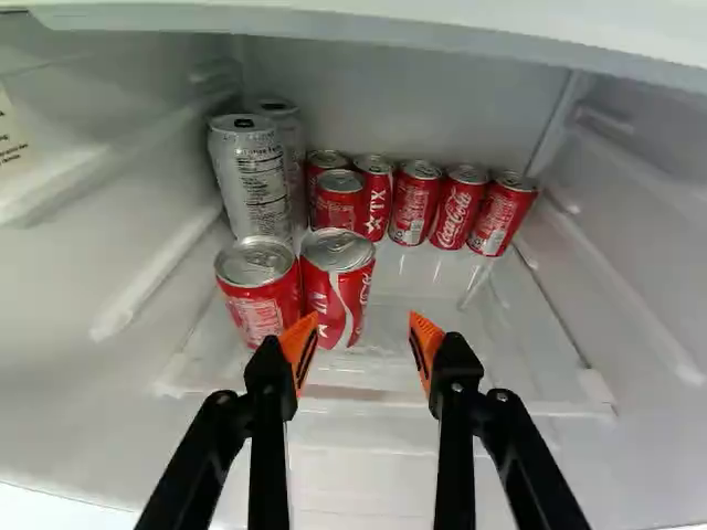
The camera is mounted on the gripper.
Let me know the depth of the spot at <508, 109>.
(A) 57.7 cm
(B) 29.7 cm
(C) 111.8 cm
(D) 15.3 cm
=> (B)
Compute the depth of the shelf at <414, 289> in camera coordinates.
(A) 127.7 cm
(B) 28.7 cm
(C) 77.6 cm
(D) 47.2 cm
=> (D)
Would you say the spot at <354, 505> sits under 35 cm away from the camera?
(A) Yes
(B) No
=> (B)
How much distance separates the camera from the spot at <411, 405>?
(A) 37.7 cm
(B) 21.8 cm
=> (B)
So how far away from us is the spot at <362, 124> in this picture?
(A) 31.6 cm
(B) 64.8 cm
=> (A)
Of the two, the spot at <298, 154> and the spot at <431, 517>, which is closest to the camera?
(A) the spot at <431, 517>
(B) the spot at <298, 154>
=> (B)
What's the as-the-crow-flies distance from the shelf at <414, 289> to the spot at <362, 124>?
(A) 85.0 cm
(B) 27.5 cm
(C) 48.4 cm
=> (B)
